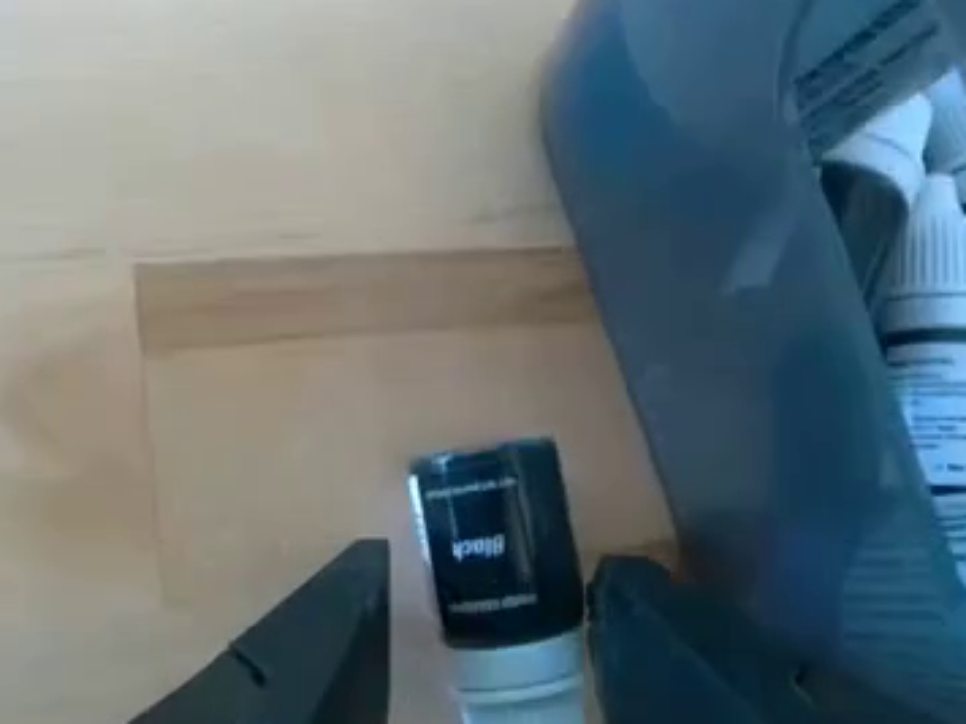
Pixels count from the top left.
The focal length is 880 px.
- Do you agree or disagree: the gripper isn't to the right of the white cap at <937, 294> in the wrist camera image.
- Agree.
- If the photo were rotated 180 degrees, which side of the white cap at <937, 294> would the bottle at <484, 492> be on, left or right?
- Right.
